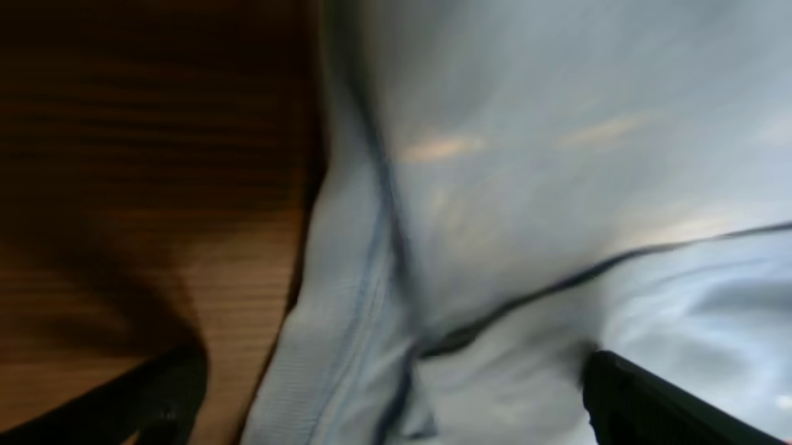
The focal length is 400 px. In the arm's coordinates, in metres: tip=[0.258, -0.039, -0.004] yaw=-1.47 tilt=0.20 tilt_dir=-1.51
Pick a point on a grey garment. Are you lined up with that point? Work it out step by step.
Grey garment: at (582, 119)
Where the gripper would land: (389, 348)
Offset right in the picture ≈ 0.041 m
Offset up in the picture ≈ 0.055 m
Picture right, in the arm's axes = (cos(yaw), sin(yaw)) = (cos(-1.47), sin(-1.47)) = (0.101, -0.995)
Picture up, in the arm's axes = (-sin(yaw), cos(yaw)) = (0.995, 0.101)
Move = offset right · picture right + offset up · picture up = 0.041 · (0.101, -0.995) + 0.055 · (0.995, 0.101) = (0.059, -0.035) m
Goal = tip + move = (0.258, -0.039) + (0.059, -0.035) = (0.317, -0.074) m
Length of the move = √(0.059² + (-0.035)²) = 0.069 m
Lined up (within 0.02 m)? 0.069 ≥ 0.02, so no
